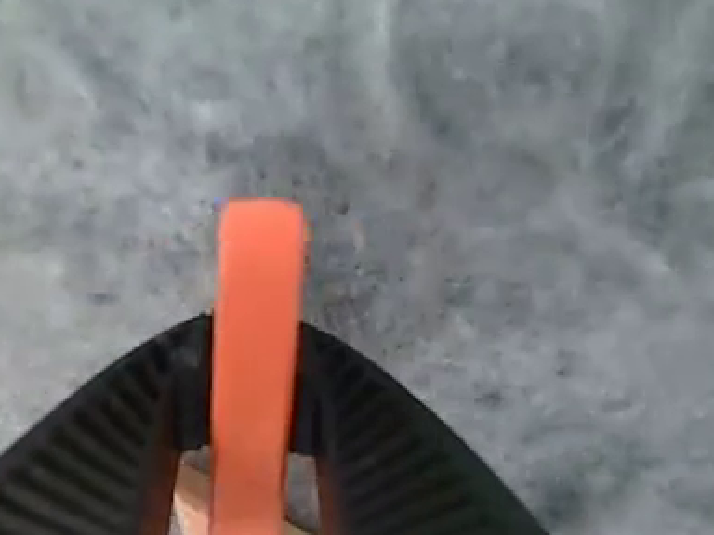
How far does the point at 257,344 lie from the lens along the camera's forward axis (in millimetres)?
106

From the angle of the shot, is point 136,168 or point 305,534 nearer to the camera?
point 136,168

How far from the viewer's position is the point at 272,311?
0.10 meters

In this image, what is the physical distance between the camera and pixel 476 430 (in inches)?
5.37

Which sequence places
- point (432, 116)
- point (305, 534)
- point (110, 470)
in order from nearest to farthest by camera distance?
point (110, 470)
point (432, 116)
point (305, 534)

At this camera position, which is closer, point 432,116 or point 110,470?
point 110,470

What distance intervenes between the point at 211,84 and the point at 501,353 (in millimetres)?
59

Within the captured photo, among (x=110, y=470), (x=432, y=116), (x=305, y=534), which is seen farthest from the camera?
(x=305, y=534)

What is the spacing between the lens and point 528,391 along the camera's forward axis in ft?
0.44

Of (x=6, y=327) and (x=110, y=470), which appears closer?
(x=110, y=470)

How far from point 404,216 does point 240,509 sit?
1.80 inches

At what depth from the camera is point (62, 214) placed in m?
0.12

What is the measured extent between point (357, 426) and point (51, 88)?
5.9 cm

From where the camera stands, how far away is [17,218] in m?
0.12

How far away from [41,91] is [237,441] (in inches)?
2.09

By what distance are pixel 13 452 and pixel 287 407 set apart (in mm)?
34

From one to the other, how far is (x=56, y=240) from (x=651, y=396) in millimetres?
92

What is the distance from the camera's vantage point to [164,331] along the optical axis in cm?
11.7

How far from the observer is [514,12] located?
0.354ft

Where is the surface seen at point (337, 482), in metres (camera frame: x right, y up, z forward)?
(-0.002, -0.024, 0.097)

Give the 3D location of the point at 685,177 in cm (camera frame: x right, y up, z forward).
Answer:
(4.4, 1.2, 11.9)

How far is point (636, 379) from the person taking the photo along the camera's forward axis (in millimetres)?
133

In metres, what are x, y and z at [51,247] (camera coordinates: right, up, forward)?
(-0.044, 0.003, 0.118)
